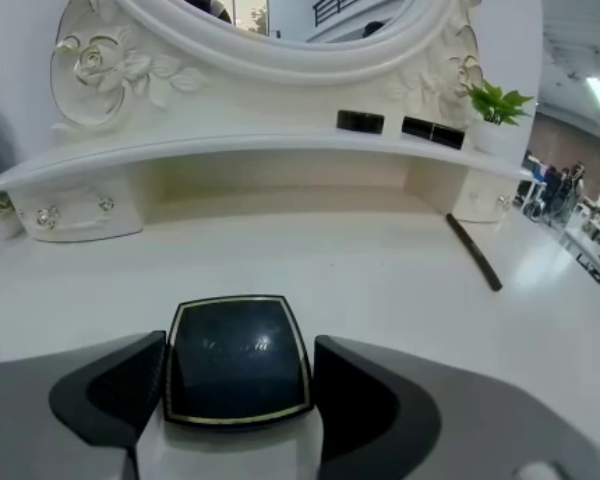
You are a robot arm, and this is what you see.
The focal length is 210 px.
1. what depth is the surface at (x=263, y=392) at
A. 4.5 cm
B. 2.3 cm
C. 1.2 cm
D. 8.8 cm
D.
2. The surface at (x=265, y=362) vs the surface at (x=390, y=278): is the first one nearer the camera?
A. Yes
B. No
A.
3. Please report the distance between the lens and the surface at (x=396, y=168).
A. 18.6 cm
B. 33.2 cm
B.
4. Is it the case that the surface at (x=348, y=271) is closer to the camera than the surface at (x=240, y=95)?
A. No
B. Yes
B.
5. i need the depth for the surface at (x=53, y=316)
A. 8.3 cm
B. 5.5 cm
A.
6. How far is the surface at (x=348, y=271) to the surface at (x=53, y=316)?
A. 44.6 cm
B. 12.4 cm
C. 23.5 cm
C.
